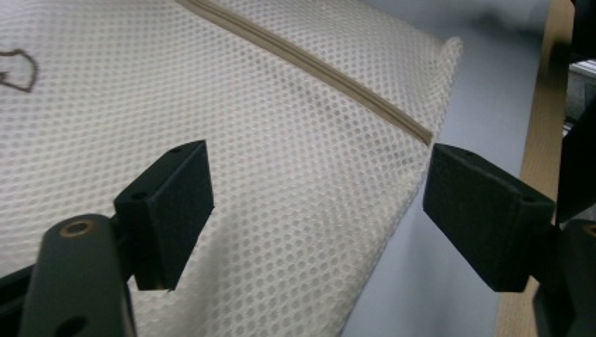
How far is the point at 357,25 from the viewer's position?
0.183 meters

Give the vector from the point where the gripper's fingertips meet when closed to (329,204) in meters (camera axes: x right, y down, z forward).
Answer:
(0.003, 0.009, 0.015)

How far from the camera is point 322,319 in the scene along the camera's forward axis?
0.104m

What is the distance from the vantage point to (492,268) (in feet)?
0.259

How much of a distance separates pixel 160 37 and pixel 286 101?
7.6cm

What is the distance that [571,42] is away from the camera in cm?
22.9

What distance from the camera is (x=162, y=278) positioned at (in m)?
0.074

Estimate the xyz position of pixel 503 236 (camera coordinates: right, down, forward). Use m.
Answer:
(0.052, 0.017, 0.076)

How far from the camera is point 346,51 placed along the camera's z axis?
169 millimetres

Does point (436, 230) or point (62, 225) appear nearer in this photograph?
point (62, 225)

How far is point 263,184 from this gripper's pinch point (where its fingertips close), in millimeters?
29

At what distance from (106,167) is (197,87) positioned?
0.184 feet

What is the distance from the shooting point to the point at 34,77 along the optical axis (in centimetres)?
13.7

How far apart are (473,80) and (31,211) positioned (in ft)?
0.751

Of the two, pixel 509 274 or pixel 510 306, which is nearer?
pixel 509 274

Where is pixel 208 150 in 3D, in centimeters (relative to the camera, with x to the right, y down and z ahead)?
(-3.9, -0.7, 13.4)

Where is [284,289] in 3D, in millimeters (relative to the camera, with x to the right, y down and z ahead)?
(-4, 43, 107)

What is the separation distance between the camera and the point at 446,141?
159 mm

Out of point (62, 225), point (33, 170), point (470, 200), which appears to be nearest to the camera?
point (62, 225)

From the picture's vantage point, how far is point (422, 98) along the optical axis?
0.163 metres

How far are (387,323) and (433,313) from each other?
0.019 m

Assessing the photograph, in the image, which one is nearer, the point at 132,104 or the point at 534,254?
the point at 534,254

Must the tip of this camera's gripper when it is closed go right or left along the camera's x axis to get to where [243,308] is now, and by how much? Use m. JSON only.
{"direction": "left", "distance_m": 0.028}

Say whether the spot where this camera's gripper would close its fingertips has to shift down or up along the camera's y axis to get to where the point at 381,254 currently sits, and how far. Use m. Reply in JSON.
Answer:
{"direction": "down", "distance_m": 0.029}

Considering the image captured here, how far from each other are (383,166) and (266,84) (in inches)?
2.79

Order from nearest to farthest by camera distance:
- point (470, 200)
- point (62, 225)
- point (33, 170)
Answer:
point (62, 225) < point (470, 200) < point (33, 170)
